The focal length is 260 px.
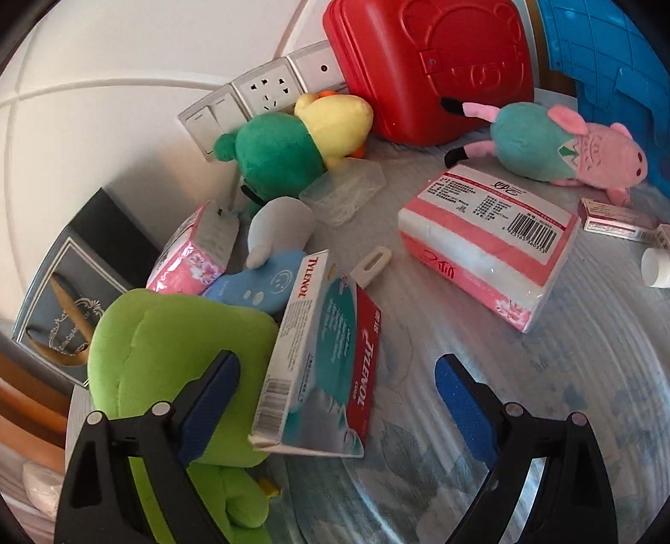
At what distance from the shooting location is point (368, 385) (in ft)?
0.489

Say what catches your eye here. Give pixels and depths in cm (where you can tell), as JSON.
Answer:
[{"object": "black gift box", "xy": [74, 287]}, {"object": "green plush frog", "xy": [163, 347], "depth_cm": 9.4}, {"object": "tilted Tylenol box", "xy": [322, 356], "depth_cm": 12.0}, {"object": "clear plastic box", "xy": [344, 190]}, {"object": "white bottle", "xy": [658, 268]}, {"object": "pig plush", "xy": [562, 147]}]

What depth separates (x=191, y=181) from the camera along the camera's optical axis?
12.30 inches

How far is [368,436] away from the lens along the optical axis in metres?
0.136

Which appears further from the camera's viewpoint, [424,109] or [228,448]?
[424,109]

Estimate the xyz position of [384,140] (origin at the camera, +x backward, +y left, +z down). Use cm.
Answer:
(-34.9, -7.2, -19.3)

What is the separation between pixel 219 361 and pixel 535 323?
18.7cm

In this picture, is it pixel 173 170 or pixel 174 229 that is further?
pixel 174 229

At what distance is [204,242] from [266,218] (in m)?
0.064

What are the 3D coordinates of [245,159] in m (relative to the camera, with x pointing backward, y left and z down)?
(-0.275, 0.104, -0.132)

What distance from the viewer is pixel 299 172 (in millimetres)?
285

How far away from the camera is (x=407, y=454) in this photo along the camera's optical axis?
121 mm

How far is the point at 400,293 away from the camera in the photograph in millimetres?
192

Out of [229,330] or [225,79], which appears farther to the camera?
[225,79]

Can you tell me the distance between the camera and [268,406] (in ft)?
0.327

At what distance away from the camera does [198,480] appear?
7.7 cm

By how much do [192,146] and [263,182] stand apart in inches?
4.84

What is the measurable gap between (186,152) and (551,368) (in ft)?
1.426
